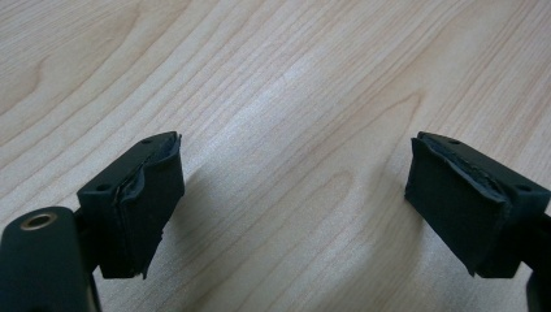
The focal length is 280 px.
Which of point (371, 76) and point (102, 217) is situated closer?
point (102, 217)

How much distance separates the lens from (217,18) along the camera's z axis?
5.32 inches

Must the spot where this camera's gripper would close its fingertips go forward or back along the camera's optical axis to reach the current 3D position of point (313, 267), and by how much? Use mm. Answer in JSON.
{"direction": "back", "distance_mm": 21}

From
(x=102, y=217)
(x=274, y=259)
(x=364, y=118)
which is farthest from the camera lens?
(x=364, y=118)

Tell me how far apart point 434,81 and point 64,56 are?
164mm

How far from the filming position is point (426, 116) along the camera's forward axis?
114 mm

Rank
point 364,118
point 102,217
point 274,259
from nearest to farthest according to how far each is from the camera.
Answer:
point 102,217 → point 274,259 → point 364,118

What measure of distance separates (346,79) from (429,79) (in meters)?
0.036

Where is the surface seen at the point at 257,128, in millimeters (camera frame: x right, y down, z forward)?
(-7, -11, 111)

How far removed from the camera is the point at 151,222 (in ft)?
0.236

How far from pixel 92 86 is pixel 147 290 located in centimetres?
8.7

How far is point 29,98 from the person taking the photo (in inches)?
4.58

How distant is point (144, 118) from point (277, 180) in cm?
5.9

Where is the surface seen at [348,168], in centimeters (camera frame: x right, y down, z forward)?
(2.7, 0.4, 10.5)

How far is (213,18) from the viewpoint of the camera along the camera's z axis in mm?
135

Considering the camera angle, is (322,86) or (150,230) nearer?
(150,230)

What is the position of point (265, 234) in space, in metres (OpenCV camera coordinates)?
(-0.003, 0.026, 0.095)

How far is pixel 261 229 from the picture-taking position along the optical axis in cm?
9.6

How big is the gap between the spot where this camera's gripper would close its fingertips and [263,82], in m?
0.038

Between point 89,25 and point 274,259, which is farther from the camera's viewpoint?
point 89,25

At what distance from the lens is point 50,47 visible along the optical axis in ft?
0.419

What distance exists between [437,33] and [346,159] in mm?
82

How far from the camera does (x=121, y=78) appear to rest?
0.396ft

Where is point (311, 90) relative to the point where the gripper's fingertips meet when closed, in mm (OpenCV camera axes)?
(5, -30, 7)

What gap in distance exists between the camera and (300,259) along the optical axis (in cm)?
9.2

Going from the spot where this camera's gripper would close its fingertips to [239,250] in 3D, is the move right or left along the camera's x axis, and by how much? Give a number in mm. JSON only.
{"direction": "left", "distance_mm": 22}

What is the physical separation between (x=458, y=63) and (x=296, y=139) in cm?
8.3
